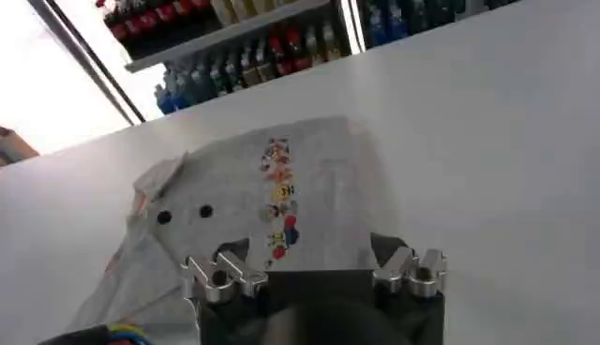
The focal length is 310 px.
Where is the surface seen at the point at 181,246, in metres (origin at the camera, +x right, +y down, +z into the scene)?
(-0.119, 0.066, 0.300)

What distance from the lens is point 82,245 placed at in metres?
0.389

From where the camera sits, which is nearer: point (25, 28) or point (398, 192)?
point (398, 192)

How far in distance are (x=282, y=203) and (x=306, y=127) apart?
0.108 m

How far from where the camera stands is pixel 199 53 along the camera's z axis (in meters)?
1.446

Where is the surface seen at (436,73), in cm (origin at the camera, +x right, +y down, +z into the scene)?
(17.4, -13.7, 40.4)

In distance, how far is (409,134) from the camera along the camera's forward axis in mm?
338

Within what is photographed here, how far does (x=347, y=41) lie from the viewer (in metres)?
1.148

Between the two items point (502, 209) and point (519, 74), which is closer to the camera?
point (502, 209)

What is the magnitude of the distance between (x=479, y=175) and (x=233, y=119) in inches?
13.90

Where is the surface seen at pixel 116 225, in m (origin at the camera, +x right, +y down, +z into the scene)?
(-0.240, 0.061, 0.395)

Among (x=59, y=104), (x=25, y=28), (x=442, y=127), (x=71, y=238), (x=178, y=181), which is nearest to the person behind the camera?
(x=442, y=127)

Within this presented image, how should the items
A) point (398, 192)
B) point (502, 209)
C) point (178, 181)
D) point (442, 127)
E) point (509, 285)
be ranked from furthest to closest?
point (178, 181)
point (442, 127)
point (398, 192)
point (502, 209)
point (509, 285)

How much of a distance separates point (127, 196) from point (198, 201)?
6.75 inches

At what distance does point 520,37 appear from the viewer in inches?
15.78

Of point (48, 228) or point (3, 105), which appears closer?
point (48, 228)

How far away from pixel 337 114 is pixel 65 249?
1.284ft

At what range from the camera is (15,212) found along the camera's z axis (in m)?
0.513

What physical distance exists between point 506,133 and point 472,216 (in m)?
0.108

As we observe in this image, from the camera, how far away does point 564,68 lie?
33.5 centimetres

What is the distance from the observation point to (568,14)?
0.404m

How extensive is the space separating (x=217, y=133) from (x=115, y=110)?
2.144 m

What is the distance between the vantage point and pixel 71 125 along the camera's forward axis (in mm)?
2292
